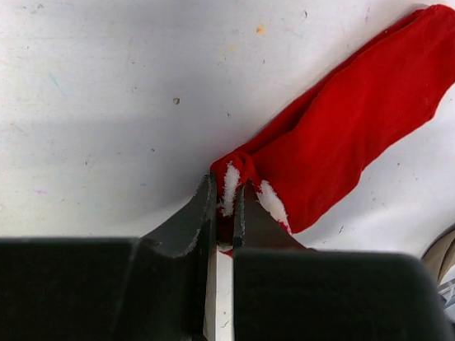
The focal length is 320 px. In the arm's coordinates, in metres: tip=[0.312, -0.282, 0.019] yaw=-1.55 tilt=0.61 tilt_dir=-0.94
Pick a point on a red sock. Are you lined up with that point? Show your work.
Red sock: at (305, 161)
Spot straight below the gripper: (222, 172)
Error right in the picture ≈ 0.040 m
Error up in the picture ≈ 0.000 m
Picture right, in the arm's axes = (cos(yaw), sin(yaw)) = (cos(-1.55), sin(-1.55)) = (0.021, -1.000)
Picture up, in the arm's axes = (-sin(yaw), cos(yaw)) = (1.000, 0.021)
Move = error right × picture right + error up × picture up = 0.040 × (0.021, -1.000) + 0.000 × (1.000, 0.021) = (0.001, -0.040) m
New position = tip + move = (0.312, -0.282) + (0.001, -0.040) = (0.313, -0.322) m
Distance to move = √(0.001² + (-0.040)²) = 0.040 m
Lined up (within 0.02 m)? 0.040 ≥ 0.02, so no
